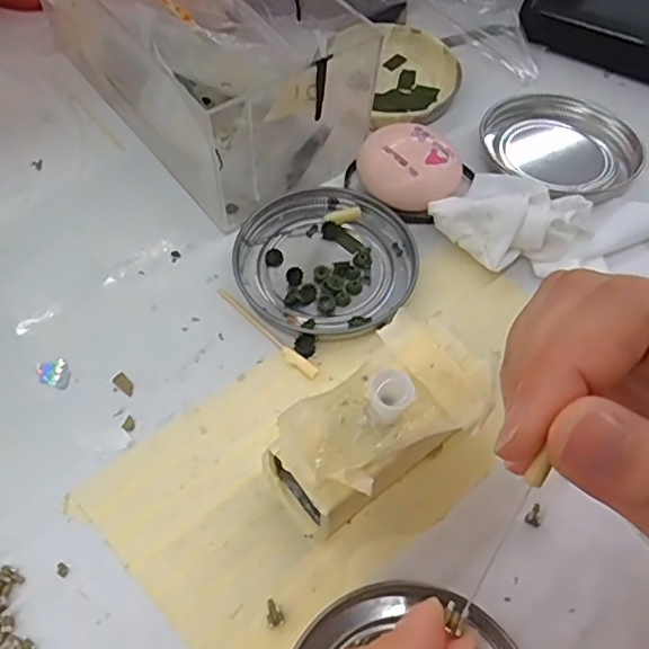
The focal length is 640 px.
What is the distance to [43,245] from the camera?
289 millimetres

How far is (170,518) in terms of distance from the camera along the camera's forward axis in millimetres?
227

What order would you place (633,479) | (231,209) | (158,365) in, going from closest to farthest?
(633,479) → (158,365) → (231,209)

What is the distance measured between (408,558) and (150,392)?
4.59 inches

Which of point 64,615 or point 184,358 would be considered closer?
point 64,615

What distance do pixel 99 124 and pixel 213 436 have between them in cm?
18.8

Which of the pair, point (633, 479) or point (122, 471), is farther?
point (122, 471)

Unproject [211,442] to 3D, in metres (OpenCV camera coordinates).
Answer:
(-0.043, 0.045, 0.243)

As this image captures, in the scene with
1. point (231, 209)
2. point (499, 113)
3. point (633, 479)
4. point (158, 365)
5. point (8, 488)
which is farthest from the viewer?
point (499, 113)

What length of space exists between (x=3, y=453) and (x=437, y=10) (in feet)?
1.104

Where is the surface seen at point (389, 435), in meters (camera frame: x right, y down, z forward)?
(0.022, 0.037, 0.212)

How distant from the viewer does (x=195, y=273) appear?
28.5 centimetres

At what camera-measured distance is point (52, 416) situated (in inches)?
9.71

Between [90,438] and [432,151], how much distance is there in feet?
0.633

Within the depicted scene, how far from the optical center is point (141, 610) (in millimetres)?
211

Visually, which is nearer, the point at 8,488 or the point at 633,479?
the point at 633,479

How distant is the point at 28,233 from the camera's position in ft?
0.955

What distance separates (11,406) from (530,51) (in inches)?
13.04

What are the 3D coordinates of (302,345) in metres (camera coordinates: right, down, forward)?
(-0.009, 0.009, 0.262)

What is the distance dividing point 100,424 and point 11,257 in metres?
0.094

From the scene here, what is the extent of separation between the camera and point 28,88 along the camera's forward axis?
34.5 centimetres

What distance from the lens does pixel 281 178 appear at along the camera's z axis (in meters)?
0.305

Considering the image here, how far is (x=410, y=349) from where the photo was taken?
229 millimetres
